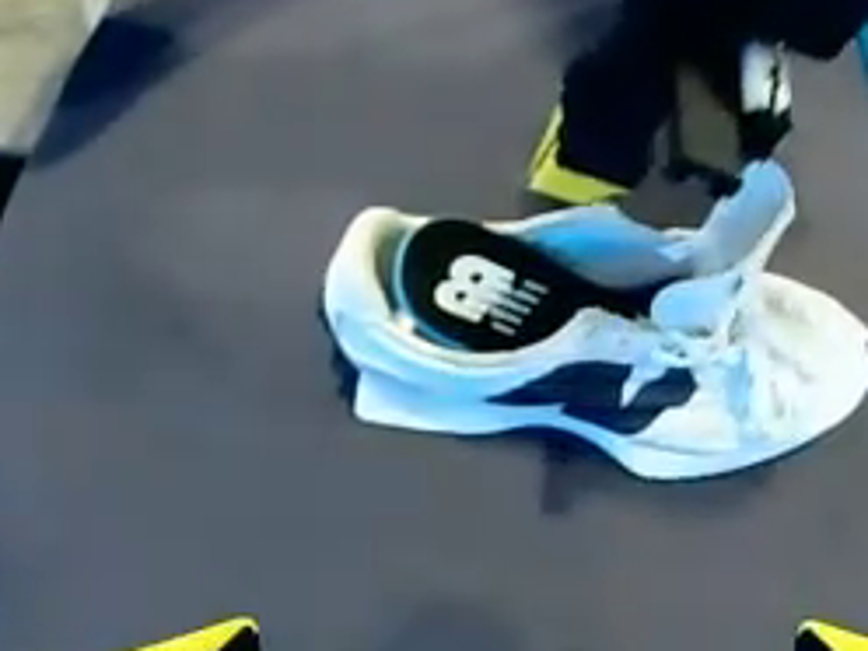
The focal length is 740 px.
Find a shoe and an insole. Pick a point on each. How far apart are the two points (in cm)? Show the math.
Shoe: pixel (610, 330), depth ≈ 31.6 cm
Insole: pixel (477, 292), depth ≈ 33.1 cm
Offset across the image ≈ 6.1 cm
Depth offset = 33.1 - 31.6 = 1.5 cm
Total distance = sqrt(offset across the image^2 + depth offset^2) = sqrt(6.1^2 + 1.5^2) = 6.3 cm
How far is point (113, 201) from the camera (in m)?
0.430
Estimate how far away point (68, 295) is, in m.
0.403
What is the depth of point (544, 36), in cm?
50.7
